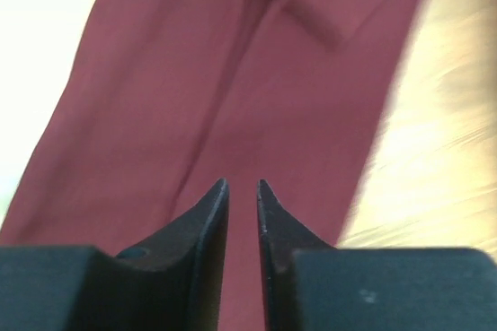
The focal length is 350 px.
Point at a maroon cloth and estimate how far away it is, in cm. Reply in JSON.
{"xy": [240, 49], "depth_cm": 25.9}
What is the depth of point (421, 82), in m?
0.313
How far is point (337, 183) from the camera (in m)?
0.286
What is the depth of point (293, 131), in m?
0.272
